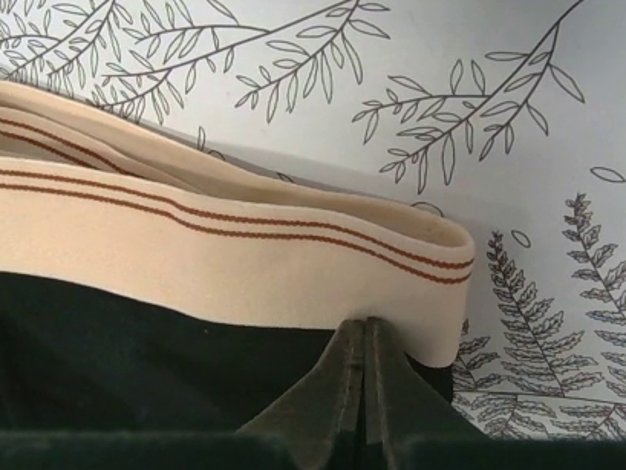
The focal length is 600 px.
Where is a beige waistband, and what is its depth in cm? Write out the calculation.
Pixel: (45, 187)
Endpoints: (165, 306), (198, 152)
Size in the image = √((198 - 165)² + (306 - 152)²) = 157 px
True size ≈ 4.2 cm
Distance from the camera = focal length × true size / size in the image = 600 × 4.2 / 157 = 16.1 cm
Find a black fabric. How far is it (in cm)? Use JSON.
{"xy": [52, 352], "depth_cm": 19.3}
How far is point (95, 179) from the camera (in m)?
0.149
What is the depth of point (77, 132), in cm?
15.9
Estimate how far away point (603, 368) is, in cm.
14.0
